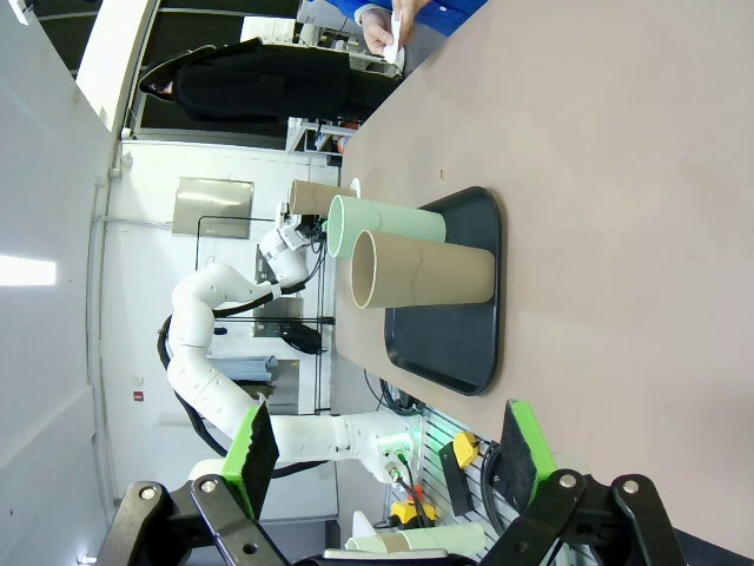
Looking at this image, is the tan cup @ (396,270) too wide for a gripper whose fingers open to 4cm?
yes
With respect to the tan cup @ (396,270), what is the relative position of the mint cup @ (351,215) along the camera's left/right, up/down and forward/back axes? (in centimetres)
5.3 left; 7.9 up; 11.4 forward
